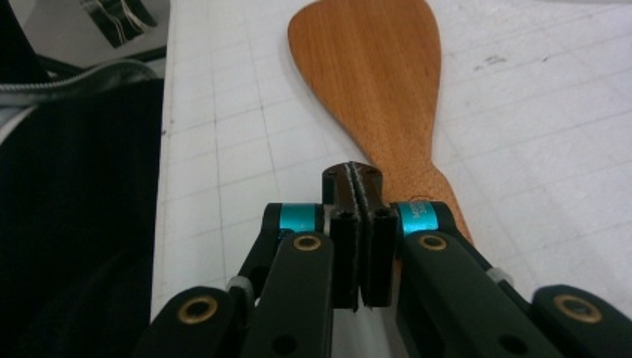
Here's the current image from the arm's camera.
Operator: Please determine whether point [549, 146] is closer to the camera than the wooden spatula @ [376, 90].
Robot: Yes.
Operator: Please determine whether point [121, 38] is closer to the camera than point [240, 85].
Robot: No.
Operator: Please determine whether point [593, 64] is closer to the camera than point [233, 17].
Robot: Yes.
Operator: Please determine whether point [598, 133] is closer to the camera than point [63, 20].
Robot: Yes.
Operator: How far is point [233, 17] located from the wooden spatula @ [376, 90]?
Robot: 0.122 m.
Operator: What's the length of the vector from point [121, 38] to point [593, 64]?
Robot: 1.748 m.
